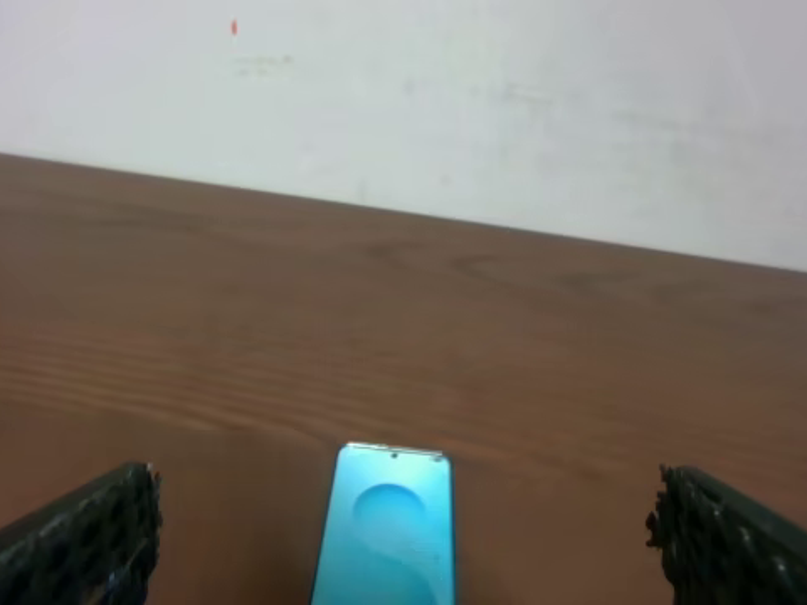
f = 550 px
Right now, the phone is 19.6 cm from the gripper tips.
